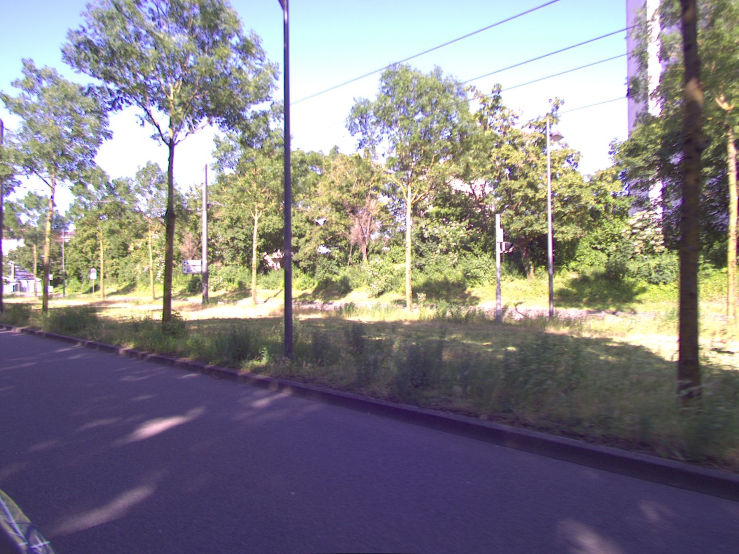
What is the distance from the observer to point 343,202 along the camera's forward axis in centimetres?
3933

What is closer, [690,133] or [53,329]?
[690,133]

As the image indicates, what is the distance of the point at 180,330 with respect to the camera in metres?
10.6

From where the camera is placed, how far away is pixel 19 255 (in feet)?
251

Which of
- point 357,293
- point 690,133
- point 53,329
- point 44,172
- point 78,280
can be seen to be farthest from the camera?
point 78,280

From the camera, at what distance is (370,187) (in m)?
33.6

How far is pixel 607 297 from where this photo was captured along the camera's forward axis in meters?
22.0

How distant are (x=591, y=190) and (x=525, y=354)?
1841cm

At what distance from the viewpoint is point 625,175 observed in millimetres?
28869

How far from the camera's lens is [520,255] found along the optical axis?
28.3m

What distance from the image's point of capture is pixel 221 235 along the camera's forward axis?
3880cm

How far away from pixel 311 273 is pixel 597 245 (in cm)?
2311

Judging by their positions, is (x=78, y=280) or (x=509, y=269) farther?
(x=78, y=280)

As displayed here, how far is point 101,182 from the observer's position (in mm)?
35515

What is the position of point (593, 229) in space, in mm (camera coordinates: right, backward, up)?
(13022, -26844, 2681)

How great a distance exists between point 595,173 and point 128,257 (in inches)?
2331

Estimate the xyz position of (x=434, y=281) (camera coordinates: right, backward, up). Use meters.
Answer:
(4.20, -29.48, -0.29)

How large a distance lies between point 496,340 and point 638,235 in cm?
1781

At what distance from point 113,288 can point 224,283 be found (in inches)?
1009

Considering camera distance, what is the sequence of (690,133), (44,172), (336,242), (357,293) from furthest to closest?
1. (336,242)
2. (357,293)
3. (44,172)
4. (690,133)

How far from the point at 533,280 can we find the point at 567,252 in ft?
9.16

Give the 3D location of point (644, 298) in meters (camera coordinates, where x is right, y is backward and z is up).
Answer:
(12.56, -21.09, -0.94)

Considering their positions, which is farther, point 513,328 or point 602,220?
point 602,220
